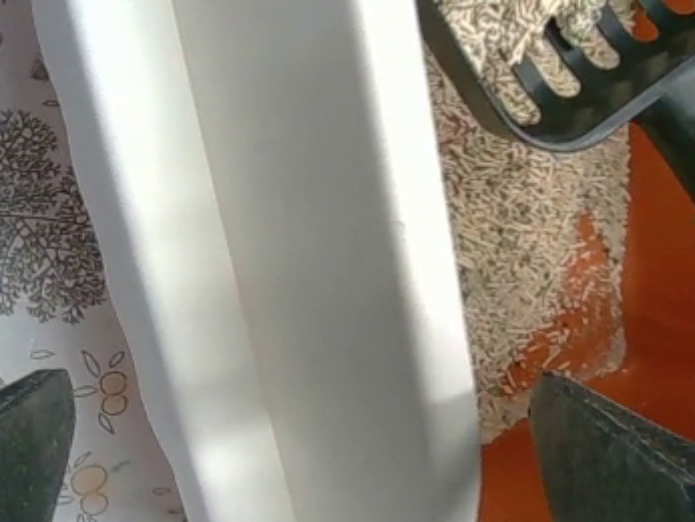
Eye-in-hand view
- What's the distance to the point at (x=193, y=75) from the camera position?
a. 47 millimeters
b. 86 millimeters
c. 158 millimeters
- c. 158 millimeters
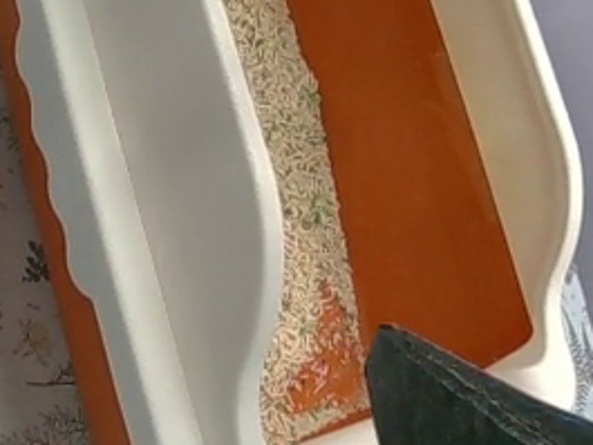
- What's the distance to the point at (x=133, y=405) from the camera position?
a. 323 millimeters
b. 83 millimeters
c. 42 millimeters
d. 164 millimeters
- a. 323 millimeters
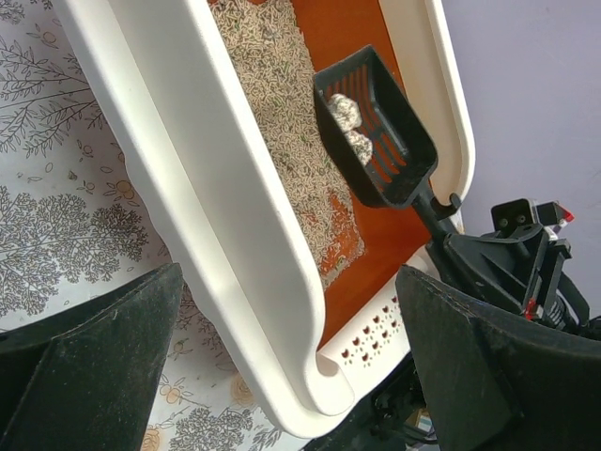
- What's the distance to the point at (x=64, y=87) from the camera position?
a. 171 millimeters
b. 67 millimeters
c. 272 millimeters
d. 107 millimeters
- c. 272 millimeters
